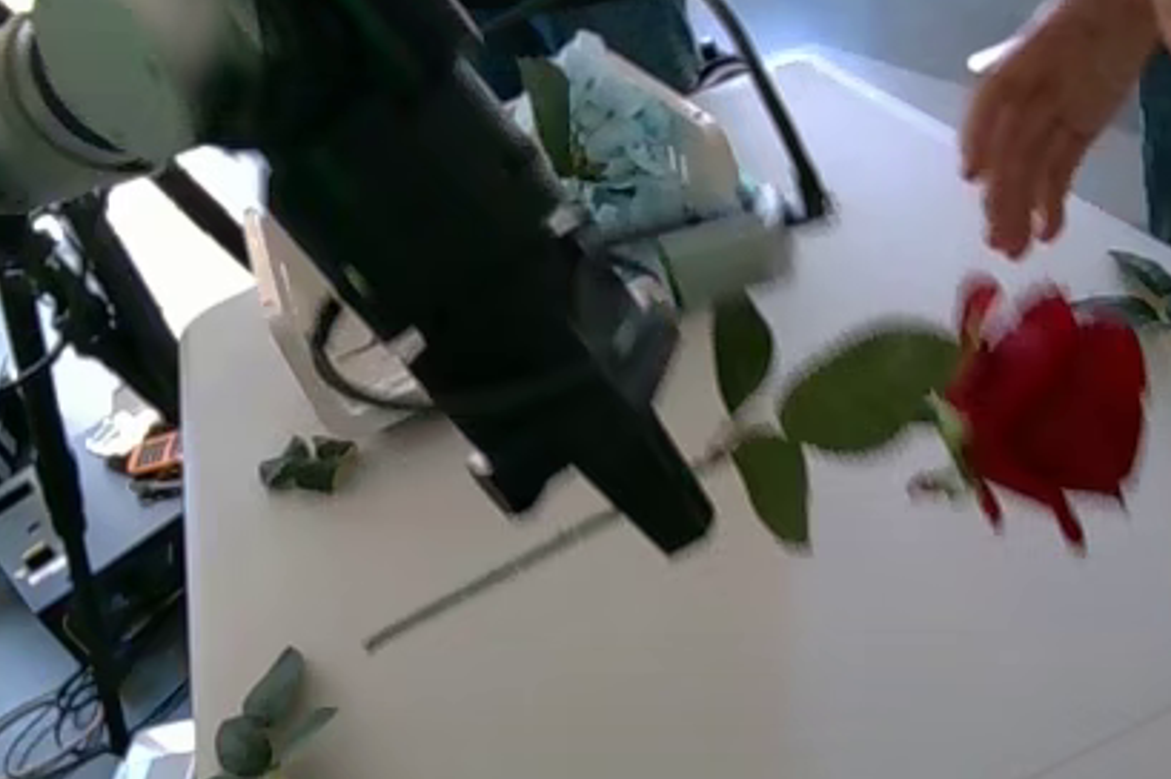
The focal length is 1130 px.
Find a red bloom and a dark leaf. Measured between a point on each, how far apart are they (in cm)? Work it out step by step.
Red bloom: at (1052, 402), depth ≈ 35.4 cm
Dark leaf: at (866, 393), depth ≈ 37.0 cm
Offset across the image ≈ 5.6 cm
Depth offset = 37.0 − 35.4 = 1.6 cm
Straight-line distance = √(offset across the image² + depth offset²) = √(5.6² + 1.6²) = 5.8 cm
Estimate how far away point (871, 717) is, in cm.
56.3
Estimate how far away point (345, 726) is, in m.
0.661
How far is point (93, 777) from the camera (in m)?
1.789
